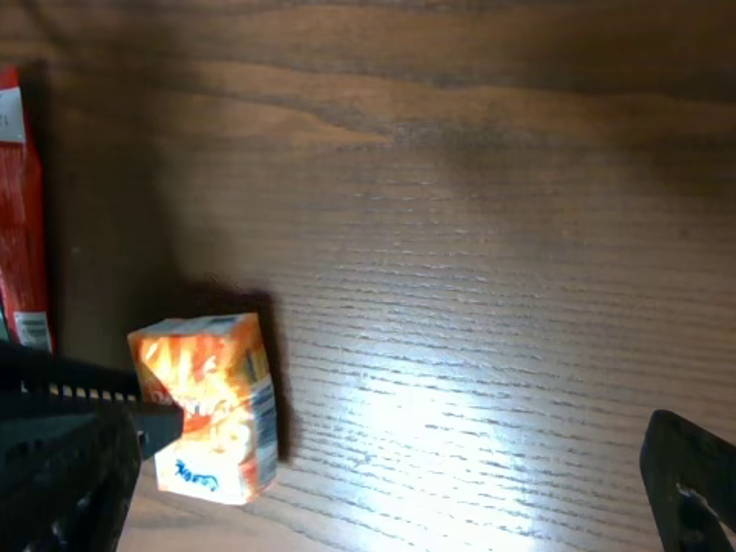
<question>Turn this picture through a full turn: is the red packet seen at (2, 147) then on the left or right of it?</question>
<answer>left</answer>
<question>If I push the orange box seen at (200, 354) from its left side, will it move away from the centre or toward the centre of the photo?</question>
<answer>toward the centre</answer>
